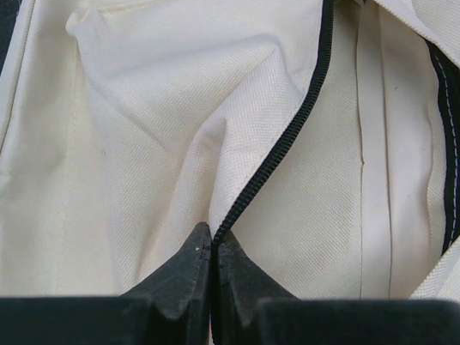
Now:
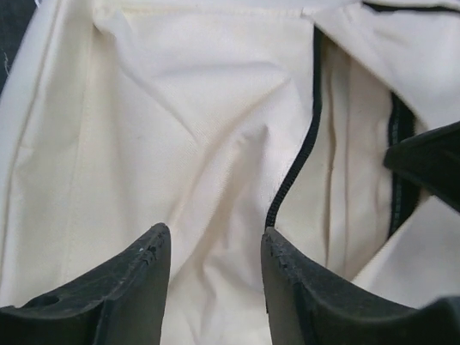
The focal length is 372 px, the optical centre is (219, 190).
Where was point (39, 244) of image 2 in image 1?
[20, 256]
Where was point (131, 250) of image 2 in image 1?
on the gripper
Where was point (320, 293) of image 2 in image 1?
on the gripper
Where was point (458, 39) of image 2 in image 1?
out of view
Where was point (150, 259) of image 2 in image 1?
on the gripper
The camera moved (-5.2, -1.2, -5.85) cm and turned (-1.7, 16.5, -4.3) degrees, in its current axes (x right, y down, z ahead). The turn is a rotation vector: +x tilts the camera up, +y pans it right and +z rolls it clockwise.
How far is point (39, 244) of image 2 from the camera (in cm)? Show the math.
Same point in image 1: (20, 256)
Lens distortion: small
Corrected for the turn = (20, 256) rotated by (1.7, -16.5, 4.3) degrees = (-152, 236)
Disparity in x = -152 − 39 = -191 px
Pixels from centre = -152 − 219 = -371 px
Depth = (focal length × move right − pixels from centre × move ahead) / disparity = (372 × (-5.2) − (-371) × (-5.85)) / (-191) = (-1934.4 − 2170.35) / (-191) = -4104.75 / (-191) = 21.5 cm
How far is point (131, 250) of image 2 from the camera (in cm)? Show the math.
Same point in image 1: it moves with the camera, so can't triangulate
Estimated depth ≈ 11.4 cm
